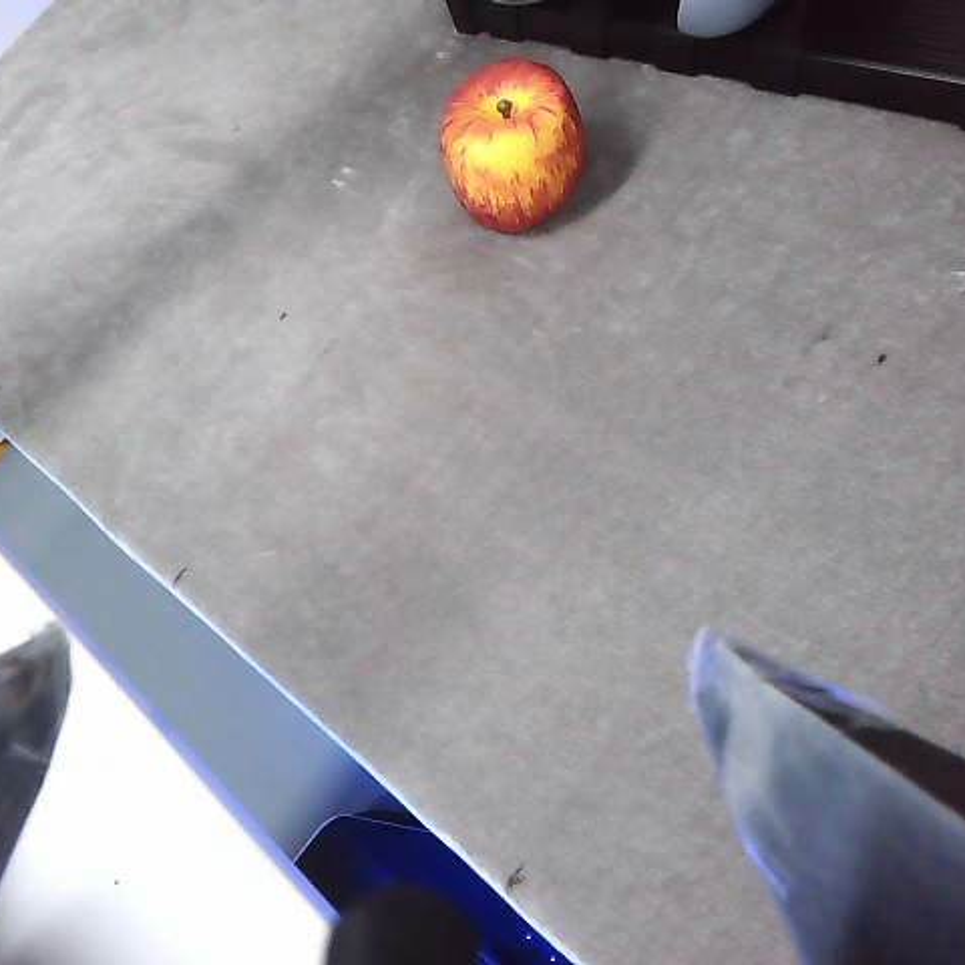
(1) How big is the sideways gap from the hand to the apple, and which way? (in millimeters) Tell me briefly.
Solution: My estimate is 58 millimeters right.
(2) How much farther forward along the approach axis is the apple than the fingertips? (in millimeters) Tell me briefly.
Solution: Roughly 329 millimeters.
(3) For the hand to aim right at the apple, up or down according to its camera? Tell me briefly.
Solution: Needs to go up.
